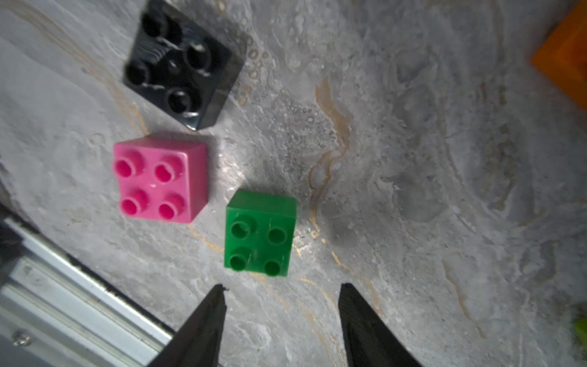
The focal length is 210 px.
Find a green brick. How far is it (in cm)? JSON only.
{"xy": [260, 214], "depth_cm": 9.0}
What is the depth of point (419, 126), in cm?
9.7
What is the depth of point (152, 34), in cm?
7.2
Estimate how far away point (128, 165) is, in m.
0.088
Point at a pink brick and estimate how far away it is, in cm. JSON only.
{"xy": [160, 170], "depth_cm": 8.7}
